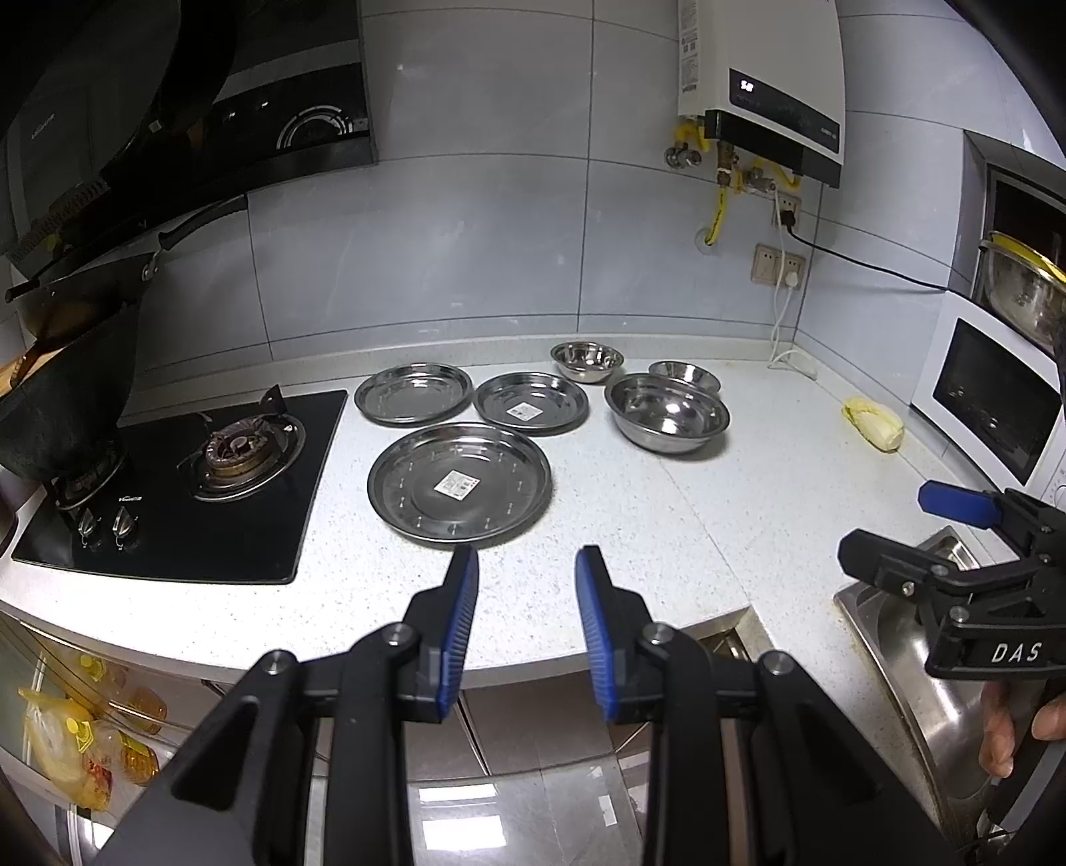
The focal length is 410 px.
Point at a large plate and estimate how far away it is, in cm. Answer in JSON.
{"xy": [472, 479], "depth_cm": 46.0}
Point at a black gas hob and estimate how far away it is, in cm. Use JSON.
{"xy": [208, 497], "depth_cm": 39.0}
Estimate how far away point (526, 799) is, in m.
0.696
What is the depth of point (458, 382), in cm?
63.8
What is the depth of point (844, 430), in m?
0.589
